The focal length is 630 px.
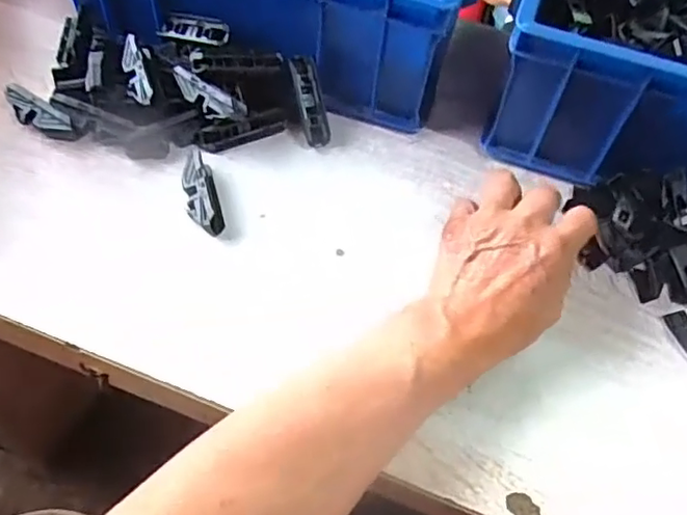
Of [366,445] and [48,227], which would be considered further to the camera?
[48,227]

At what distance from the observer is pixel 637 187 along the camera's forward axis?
1.586ft

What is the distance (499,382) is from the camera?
0.401 metres

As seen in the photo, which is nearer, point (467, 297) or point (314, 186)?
point (467, 297)

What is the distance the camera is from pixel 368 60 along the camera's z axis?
1.591 ft

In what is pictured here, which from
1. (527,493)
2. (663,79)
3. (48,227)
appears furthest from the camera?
(48,227)

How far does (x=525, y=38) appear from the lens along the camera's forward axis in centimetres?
43.3

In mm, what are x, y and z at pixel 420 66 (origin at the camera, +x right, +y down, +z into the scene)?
(58, -145, 475)

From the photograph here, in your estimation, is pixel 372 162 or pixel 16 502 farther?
pixel 16 502

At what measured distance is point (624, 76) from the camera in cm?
42.7

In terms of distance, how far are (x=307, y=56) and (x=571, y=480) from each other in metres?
0.366

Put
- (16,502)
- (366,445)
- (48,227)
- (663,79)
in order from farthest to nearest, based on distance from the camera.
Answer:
(16,502) → (48,227) → (663,79) → (366,445)

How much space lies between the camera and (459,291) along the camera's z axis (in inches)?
15.58

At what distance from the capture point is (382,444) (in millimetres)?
337

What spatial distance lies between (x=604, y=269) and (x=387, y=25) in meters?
0.242

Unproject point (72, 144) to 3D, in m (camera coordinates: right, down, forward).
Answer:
(-0.215, -0.089, 0.496)

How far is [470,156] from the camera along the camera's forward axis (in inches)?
20.73

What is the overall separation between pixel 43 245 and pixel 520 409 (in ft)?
1.136

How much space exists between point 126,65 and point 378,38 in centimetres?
20.3

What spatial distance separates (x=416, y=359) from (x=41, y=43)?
448 mm

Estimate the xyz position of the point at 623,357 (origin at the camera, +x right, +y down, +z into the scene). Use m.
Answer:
(0.190, 0.068, 0.426)

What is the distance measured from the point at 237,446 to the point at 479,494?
0.158 meters

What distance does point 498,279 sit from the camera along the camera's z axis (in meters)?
0.392
